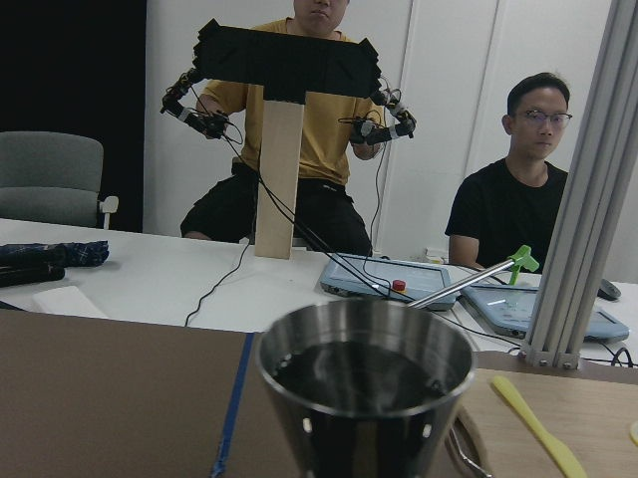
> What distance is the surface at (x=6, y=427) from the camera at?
401 millimeters
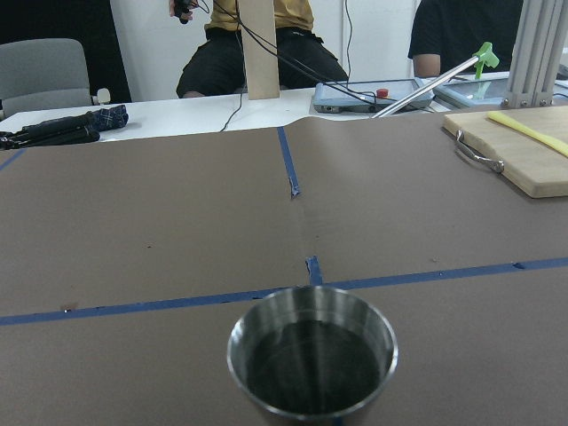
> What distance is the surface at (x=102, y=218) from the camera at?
432 millimeters
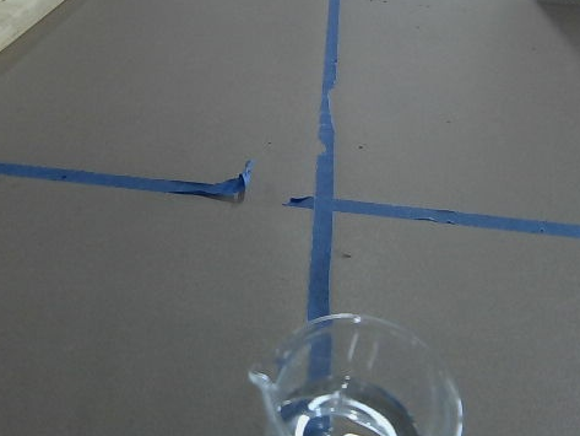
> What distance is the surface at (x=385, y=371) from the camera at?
223 millimeters
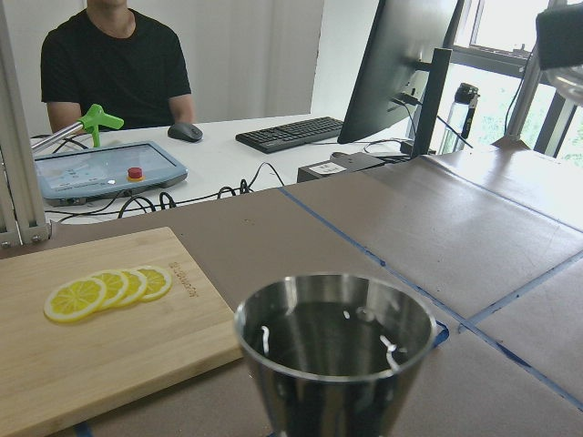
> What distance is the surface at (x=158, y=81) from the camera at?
1460 millimeters
